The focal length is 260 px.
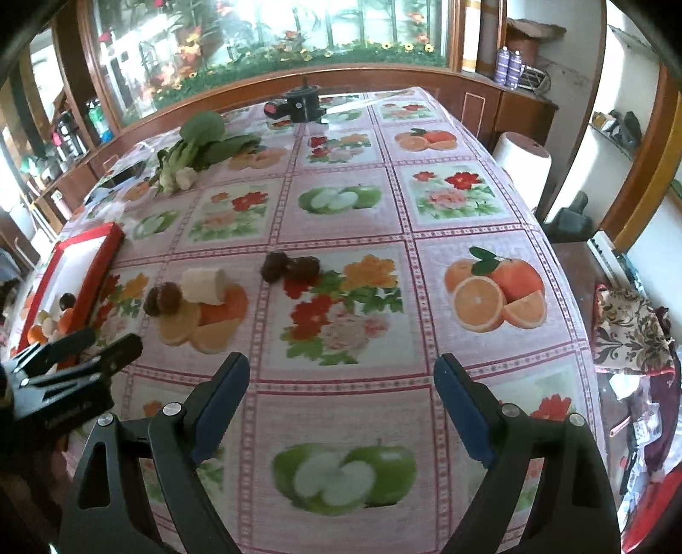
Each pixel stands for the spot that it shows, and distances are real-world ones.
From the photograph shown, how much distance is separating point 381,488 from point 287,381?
0.093 meters

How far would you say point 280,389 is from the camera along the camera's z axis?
0.160m

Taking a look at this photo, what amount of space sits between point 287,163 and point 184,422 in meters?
0.324

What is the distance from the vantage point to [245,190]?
0.286 meters

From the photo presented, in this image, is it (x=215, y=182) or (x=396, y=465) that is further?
(x=215, y=182)

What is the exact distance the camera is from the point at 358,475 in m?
0.125

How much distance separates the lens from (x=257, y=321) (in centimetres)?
19.0

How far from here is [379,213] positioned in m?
0.241

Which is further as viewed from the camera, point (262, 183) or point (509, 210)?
point (262, 183)

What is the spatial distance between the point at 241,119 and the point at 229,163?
20.5 cm

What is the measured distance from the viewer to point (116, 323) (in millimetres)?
194

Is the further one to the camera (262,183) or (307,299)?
(262,183)

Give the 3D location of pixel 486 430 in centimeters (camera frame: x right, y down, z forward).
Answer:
(4.5, 4.5, 6.2)

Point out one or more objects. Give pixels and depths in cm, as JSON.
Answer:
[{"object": "white chunk", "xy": [203, 284], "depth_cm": 18.1}, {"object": "white paper roll", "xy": [522, 160], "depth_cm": 79.5}, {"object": "brown fruits", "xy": [162, 298], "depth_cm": 18.7}]

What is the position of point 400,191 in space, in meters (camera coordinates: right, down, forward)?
(0.064, -0.097, 0.256)

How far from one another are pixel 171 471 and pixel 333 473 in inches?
4.47

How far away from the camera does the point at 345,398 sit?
6.05 inches

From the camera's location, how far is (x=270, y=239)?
0.774ft
